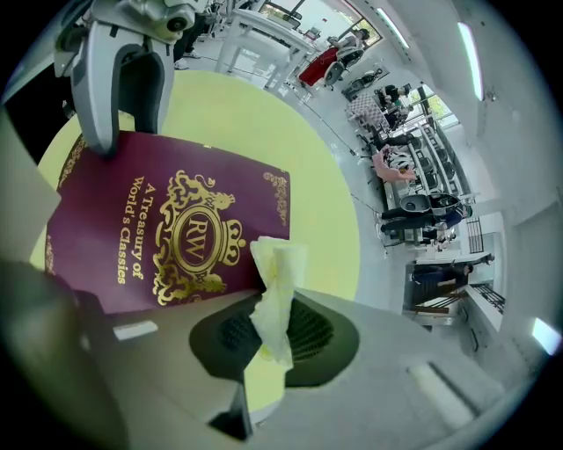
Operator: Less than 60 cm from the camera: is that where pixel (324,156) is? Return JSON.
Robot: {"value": true}
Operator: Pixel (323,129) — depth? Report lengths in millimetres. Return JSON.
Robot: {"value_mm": 1688}
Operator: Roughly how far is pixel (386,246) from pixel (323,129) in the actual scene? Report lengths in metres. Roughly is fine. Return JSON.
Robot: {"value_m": 2.36}
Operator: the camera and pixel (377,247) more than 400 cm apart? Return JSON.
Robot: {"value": false}
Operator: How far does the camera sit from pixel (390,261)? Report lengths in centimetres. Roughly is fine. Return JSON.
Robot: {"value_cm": 220}
